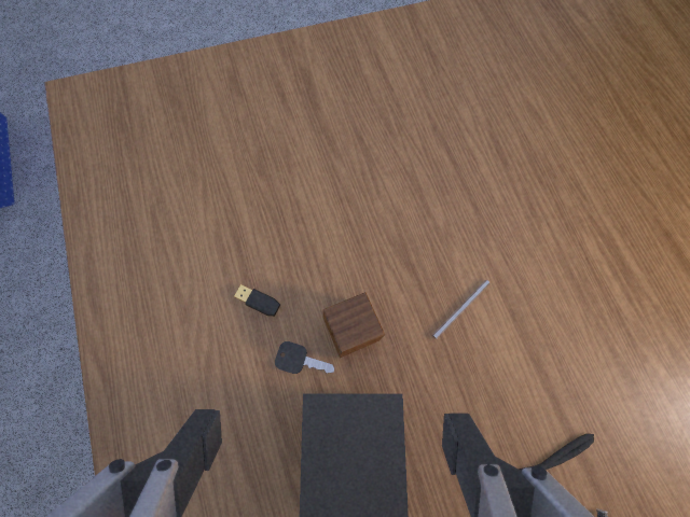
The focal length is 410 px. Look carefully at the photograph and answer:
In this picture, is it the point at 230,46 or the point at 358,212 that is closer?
the point at 358,212

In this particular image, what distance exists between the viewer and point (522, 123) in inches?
17.22

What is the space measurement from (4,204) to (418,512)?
4.701 ft

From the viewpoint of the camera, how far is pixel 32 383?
3.503ft

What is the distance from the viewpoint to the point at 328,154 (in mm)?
414

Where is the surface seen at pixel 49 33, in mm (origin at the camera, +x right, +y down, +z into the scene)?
(-1045, -793, 1443)

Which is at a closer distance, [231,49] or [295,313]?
[295,313]

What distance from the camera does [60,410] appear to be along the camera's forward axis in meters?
1.050

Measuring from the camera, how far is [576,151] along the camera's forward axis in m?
0.429

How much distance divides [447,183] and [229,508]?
341 millimetres

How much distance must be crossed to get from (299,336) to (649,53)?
0.517m

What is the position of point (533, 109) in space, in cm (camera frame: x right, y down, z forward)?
(20.4, -16.2, 44.4)

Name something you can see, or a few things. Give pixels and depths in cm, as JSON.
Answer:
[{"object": "plug", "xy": [258, 301], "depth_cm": 35.3}, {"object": "cube", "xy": [353, 324], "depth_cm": 32.1}, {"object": "block", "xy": [353, 456], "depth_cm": 24.4}, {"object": "key", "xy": [298, 359], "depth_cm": 34.4}]

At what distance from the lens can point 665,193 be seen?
41.7 centimetres

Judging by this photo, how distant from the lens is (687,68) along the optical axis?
0.473 metres

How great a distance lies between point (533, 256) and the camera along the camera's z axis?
387 mm

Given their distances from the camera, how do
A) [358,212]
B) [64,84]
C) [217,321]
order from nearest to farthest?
1. [217,321]
2. [358,212]
3. [64,84]

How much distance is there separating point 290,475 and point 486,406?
6.64 inches
